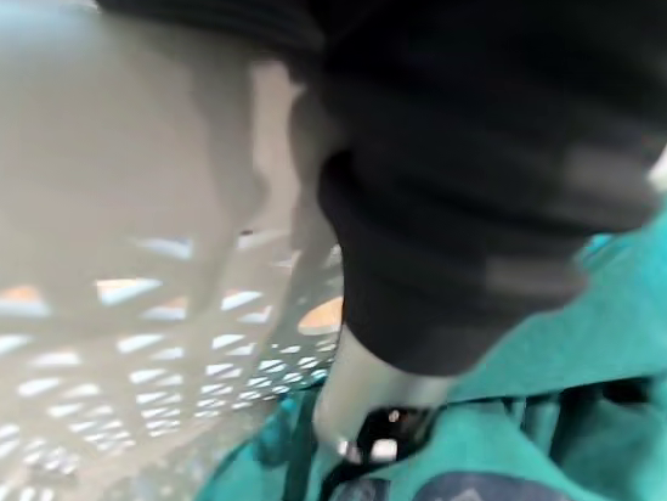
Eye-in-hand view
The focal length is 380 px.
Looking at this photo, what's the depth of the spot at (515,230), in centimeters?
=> The spot at (515,230) sits about 5.8 cm away.
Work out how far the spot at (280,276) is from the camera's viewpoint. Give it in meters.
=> 0.097 m, roughly.
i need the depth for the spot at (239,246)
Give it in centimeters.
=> It's 8.1 cm away.
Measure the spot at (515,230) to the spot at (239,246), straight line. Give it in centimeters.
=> ~5.3 cm
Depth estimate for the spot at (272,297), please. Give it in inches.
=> Maybe 4.1 in.
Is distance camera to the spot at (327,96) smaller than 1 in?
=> no
